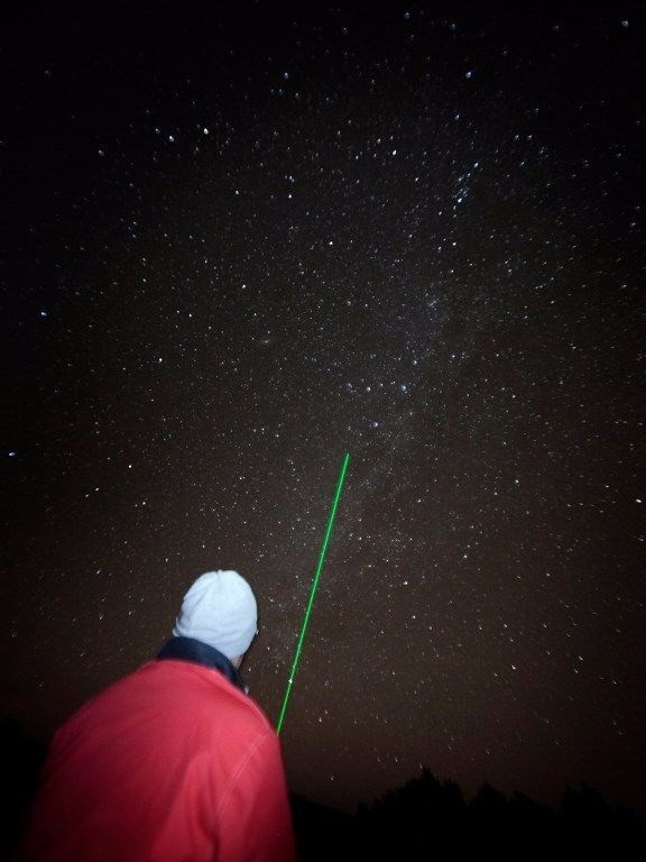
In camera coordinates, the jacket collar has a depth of 123 centimetres.
